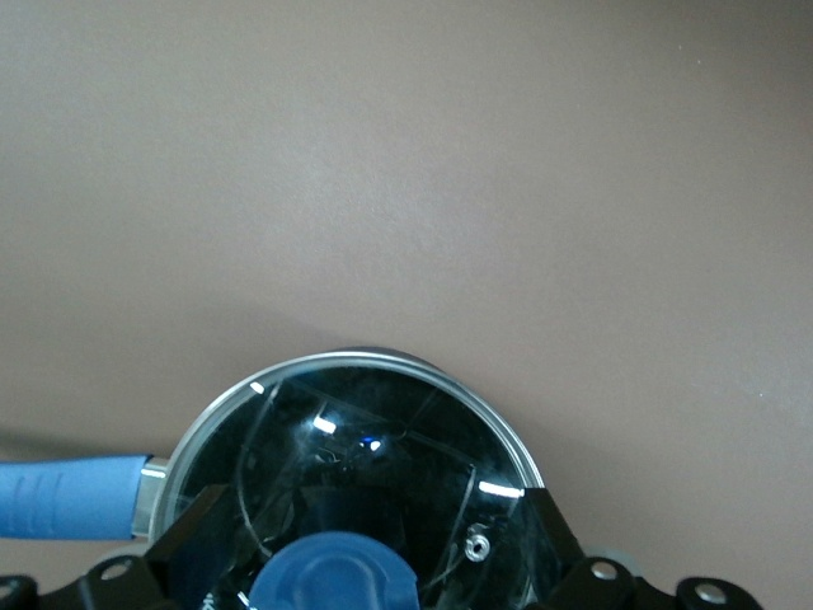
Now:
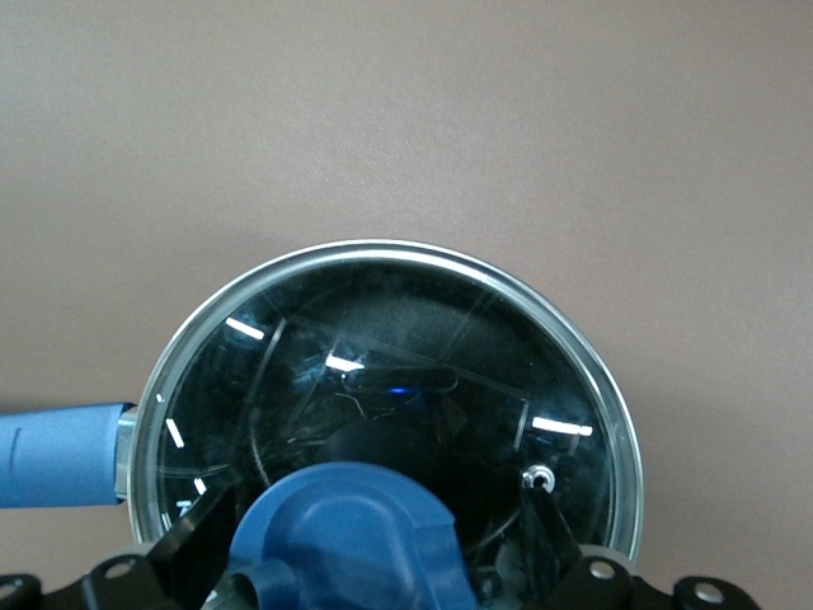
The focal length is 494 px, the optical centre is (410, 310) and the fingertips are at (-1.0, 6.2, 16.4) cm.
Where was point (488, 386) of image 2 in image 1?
[441, 450]
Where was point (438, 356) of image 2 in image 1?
[404, 421]
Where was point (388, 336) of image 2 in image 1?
[364, 403]
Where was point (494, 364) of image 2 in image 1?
[447, 433]
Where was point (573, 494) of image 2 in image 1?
[506, 553]
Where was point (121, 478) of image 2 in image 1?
[140, 518]
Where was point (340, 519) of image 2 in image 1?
[332, 572]
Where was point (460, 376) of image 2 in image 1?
[419, 441]
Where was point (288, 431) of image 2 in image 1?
[282, 479]
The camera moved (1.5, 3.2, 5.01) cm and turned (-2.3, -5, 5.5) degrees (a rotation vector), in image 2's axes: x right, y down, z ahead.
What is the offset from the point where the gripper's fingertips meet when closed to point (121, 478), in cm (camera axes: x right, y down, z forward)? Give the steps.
Same point in image 1: (140, 518)
Lens distortion: small
Corrected for the turn = (140, 518) rotated by (2.3, 5, -5.5) degrees = (216, 509)
Disparity in x = 216 - 121 = 95 px
Pixels from centre = 216 - 410 = -194 px
Depth = (focal length * move right - pixels from centre * move ahead) / disparity = (494 * 1.5 - (-194) * 5.01) / 95 = (741 - (-971.94)) / 95 = 1712.94 / 95 = 18.0 cm
Right of the camera ~ -10.7 cm
Down from the camera ~ 6.2 cm
Offset = (right, down, depth) - fingertips = (-10.7, 6.2, 18.0) - (-1.0, 6.2, 16.4) = (-9.7, 0.0, 1.6) cm
Between the fingers? no
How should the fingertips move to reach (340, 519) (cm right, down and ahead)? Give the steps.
Same point in image 1: (332, 572)
Lens distortion: small
Corrected for the turn = (332, 572) rotated by (2.3, 5, -5.5) degrees = (400, 549)
Disparity in x = 400 - 340 = 60 px
Pixels from centre = 400 - 410 = -10 px
Depth = (focal length * move right - pixels from centre * move ahead) / disparity = (494 * 1.5 - (-10) * 5.01) / 60 = (741 - (-50.1)) / 60 = 791.1 / 60 = 13.2 cm
Right of the camera = (x - centre x) * depth / focal length = (340 - 410) * 13.2 / 494 = -1.9 cm
Down from the camera = (y - centre y) * depth / focal length = (519 - 310) * 13.2 / 494 = 5.6 cm
Offset = (right, down, depth) - fingertips = (-1.9, 5.6, 13.2) - (-1.0, 6.2, 16.4) = (-0.9, -0.6, -3.2) cm
Between the fingers? maybe
